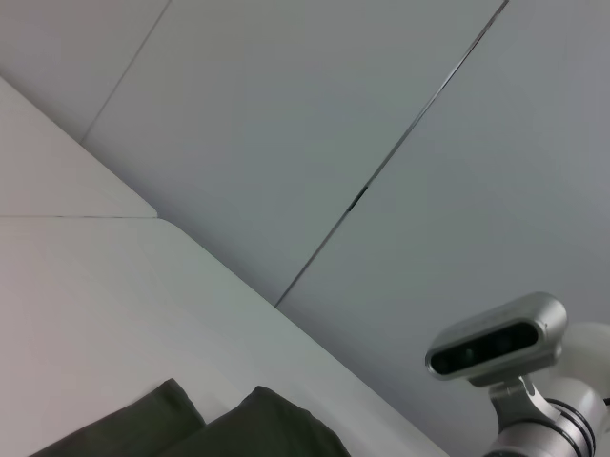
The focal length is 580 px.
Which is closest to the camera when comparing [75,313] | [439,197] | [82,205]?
[75,313]

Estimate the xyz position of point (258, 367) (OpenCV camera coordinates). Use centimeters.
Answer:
(-4.1, 13.9, 59.4)

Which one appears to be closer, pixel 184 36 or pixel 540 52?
pixel 540 52

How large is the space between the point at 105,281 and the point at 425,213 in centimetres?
43.1

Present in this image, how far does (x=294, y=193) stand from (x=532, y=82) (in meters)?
0.34

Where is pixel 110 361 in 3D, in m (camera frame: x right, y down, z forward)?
(-0.142, 0.098, 0.442)

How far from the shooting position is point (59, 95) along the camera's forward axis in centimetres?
90.5

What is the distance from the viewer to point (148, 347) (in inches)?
19.41

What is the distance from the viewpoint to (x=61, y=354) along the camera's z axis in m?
0.41

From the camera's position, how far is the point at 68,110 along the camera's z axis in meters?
0.90

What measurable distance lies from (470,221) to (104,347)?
1.653ft

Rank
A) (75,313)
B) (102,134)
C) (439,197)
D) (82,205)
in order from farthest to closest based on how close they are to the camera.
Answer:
1. (102,134)
2. (439,197)
3. (82,205)
4. (75,313)

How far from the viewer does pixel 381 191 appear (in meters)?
0.80

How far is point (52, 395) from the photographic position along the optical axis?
1.215ft

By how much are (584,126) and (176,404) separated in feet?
1.96

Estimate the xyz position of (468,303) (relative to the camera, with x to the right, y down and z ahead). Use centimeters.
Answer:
(22.6, 9.4, 77.6)

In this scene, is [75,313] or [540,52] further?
[540,52]

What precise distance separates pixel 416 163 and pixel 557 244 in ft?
0.68

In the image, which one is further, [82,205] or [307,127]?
[307,127]

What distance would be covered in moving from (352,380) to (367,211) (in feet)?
0.75

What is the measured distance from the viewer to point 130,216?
745mm

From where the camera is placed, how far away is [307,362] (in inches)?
27.22

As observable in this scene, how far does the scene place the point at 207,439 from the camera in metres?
0.37
